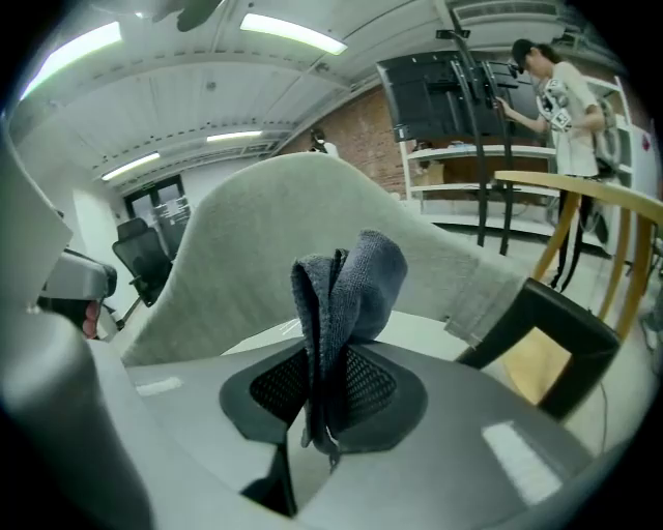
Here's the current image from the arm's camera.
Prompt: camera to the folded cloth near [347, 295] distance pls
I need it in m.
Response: ~0.083 meters.

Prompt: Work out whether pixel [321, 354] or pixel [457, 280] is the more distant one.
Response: Pixel [457, 280].

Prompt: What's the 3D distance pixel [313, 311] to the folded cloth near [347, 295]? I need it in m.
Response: ~0.023 meters.

